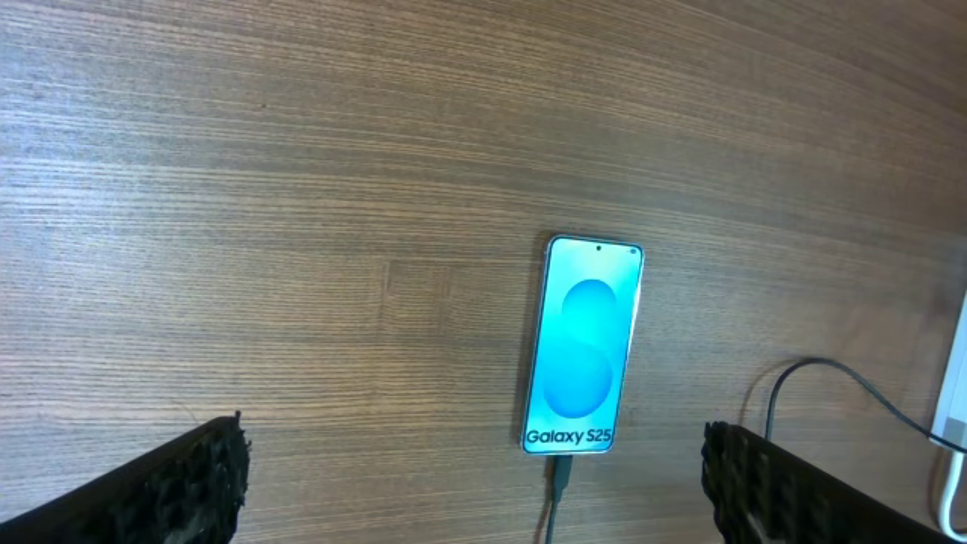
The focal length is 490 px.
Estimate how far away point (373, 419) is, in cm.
29.7
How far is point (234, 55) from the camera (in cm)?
25.0
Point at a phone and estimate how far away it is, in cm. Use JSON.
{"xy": [593, 266], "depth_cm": 31.8}
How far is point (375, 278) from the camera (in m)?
0.29
